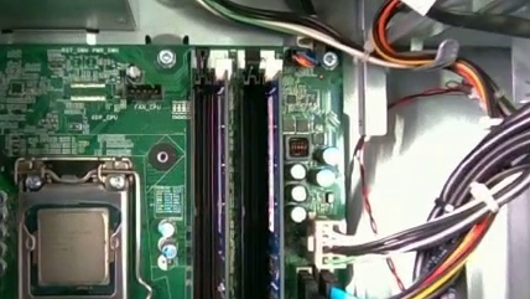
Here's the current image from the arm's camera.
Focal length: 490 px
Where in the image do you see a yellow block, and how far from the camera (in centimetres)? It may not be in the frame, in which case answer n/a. n/a
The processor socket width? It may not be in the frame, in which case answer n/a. 3.0 cm.
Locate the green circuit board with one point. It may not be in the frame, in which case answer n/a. [120, 104]
